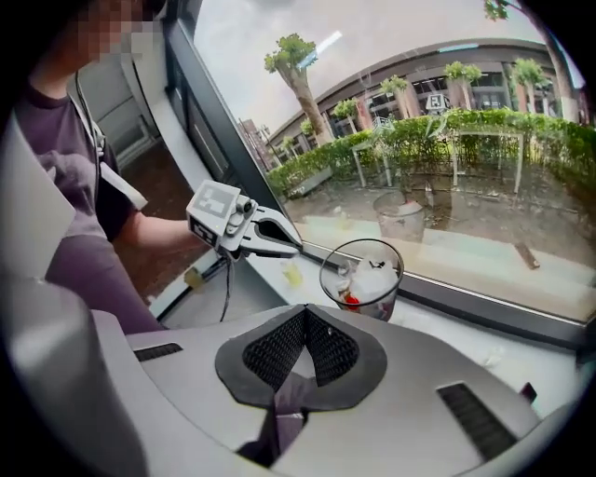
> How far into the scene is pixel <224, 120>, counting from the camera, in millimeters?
Roughly 522 millimeters
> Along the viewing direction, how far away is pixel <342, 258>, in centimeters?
Roughly 40 centimeters
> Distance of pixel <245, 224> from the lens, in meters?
Roughly 0.22 meters
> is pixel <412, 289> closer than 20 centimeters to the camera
No
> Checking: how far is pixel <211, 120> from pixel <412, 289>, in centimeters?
Roughly 108 centimeters
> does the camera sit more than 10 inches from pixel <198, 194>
No
